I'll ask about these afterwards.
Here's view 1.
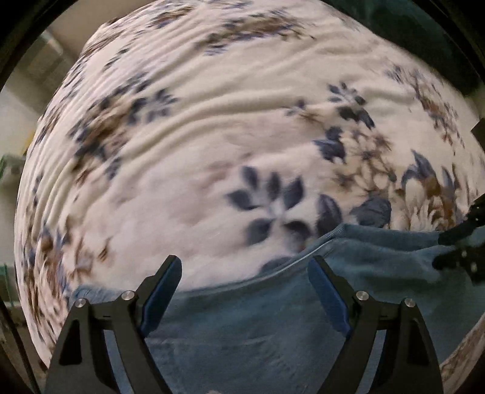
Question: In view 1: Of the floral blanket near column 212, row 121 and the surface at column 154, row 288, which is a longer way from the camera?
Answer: The more distant is the floral blanket near column 212, row 121.

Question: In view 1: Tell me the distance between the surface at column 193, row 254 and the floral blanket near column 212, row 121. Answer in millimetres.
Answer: I get 144 mm.

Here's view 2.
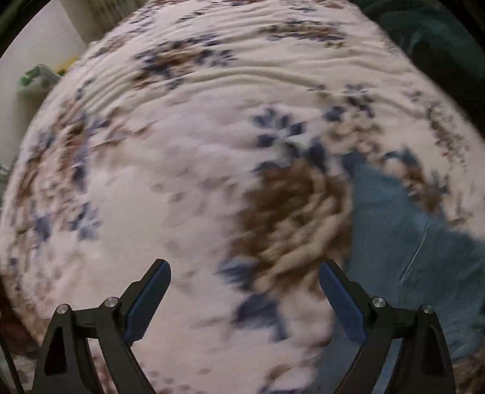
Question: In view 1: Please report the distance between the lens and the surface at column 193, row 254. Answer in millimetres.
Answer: The camera is 162 mm from the surface at column 193, row 254.

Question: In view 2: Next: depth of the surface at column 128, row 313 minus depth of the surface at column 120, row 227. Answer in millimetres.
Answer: Just about -153 mm.

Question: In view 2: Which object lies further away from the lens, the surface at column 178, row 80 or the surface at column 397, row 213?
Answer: The farther one is the surface at column 178, row 80.

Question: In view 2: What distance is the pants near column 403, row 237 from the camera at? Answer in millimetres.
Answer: Around 179 mm.

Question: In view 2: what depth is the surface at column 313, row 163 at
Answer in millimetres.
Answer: Roughly 220 mm.

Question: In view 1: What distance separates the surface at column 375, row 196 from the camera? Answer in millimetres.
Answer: Approximately 154 mm.

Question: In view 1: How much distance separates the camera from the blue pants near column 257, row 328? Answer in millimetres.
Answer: Around 132 mm.

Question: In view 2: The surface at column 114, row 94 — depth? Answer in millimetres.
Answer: 298 mm from the camera.

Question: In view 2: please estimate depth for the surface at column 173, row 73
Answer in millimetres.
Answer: Estimated at 302 mm.

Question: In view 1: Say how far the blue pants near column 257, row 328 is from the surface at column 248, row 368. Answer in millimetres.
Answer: About 45 mm.

